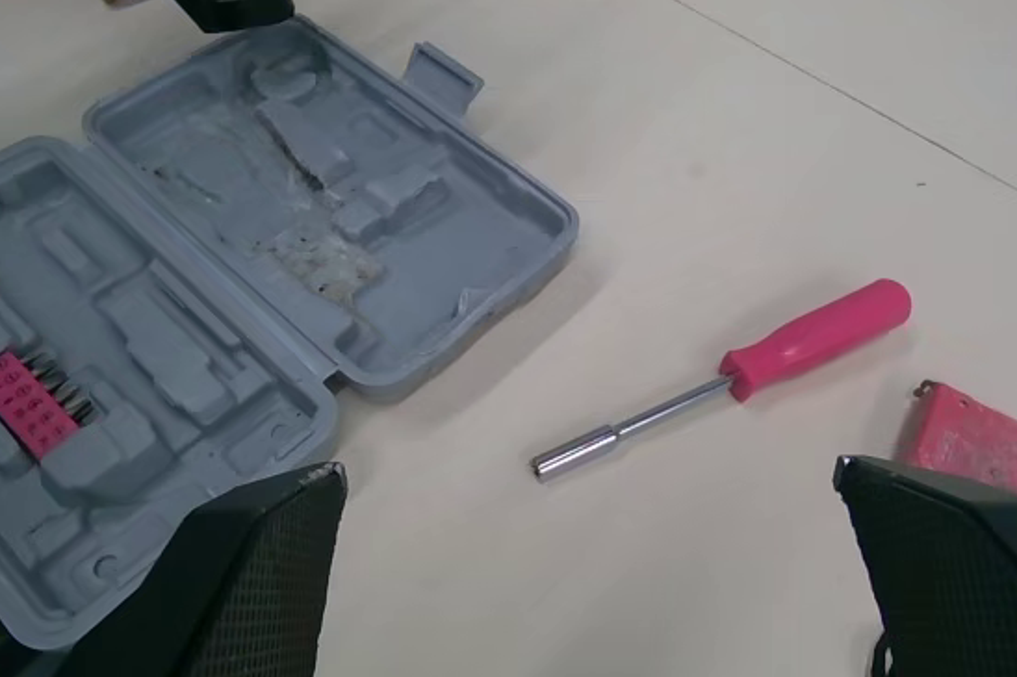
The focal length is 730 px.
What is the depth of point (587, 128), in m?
0.386
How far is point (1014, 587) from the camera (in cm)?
6.6
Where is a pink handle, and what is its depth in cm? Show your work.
Location: (834, 329)
Opposite edges: (806, 316), (828, 361)
Apparent size = √((828 - 806)² + (361 - 316)²) = 50 px
True size ≈ 2.1 cm
Distance = focal length × true size / apparent size = 730 × 2.1 / 50 = 30.7 cm
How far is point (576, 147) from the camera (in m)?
0.377
